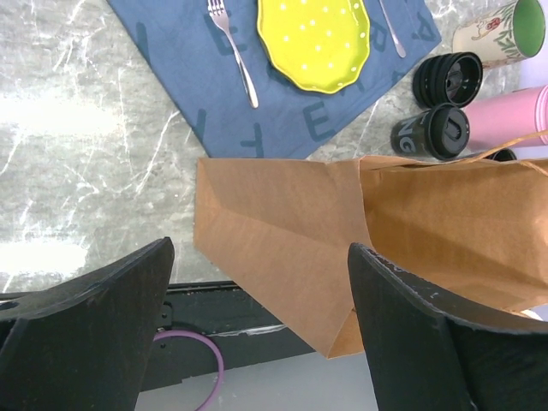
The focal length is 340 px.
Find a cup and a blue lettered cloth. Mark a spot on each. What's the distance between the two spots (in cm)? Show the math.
Cup: pixel (437, 133), depth: about 50.0 cm
Blue lettered cloth: pixel (187, 51), depth: about 42.4 cm
Difference in the image plane: about 36.6 cm
Depth difference = 50.0 - 42.4 = 7.6 cm
Distance = sqrt(difference in the image plane^2 + depth difference^2) = sqrt(36.6^2 + 7.6^2) = 37.4 cm
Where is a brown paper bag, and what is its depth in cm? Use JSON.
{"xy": [294, 207], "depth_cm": 25.0}
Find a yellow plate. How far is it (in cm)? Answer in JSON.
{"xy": [314, 38], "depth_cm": 50.1}
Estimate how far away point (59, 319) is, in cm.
7.1
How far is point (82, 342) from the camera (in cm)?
8.0
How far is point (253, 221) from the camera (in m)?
0.323
